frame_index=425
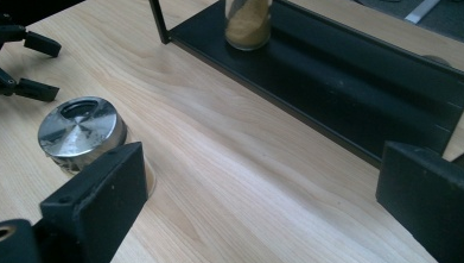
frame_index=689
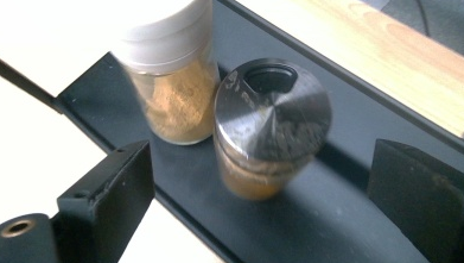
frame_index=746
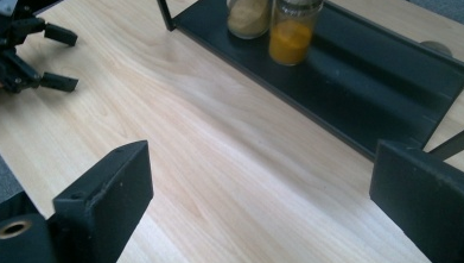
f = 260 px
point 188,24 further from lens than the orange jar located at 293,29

Yes.

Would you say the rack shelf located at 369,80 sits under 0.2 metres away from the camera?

No.

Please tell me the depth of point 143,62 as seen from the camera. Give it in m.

0.403

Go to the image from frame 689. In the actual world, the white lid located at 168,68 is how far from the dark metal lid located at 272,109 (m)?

0.061

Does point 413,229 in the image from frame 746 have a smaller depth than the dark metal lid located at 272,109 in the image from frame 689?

Yes.

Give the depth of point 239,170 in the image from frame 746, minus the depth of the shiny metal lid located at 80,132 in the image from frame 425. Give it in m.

0.132

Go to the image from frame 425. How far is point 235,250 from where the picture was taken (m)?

0.235

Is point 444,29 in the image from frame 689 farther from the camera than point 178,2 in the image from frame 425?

Yes.

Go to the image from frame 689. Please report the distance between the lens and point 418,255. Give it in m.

0.212

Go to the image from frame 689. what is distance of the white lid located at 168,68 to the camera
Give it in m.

0.143

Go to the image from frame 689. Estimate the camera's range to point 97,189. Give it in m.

0.064

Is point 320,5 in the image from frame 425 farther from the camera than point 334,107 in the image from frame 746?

Yes.

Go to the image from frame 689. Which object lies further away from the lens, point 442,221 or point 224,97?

point 224,97

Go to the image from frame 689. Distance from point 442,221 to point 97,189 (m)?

0.089

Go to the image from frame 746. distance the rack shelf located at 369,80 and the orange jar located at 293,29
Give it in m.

0.132

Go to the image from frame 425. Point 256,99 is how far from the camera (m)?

0.345

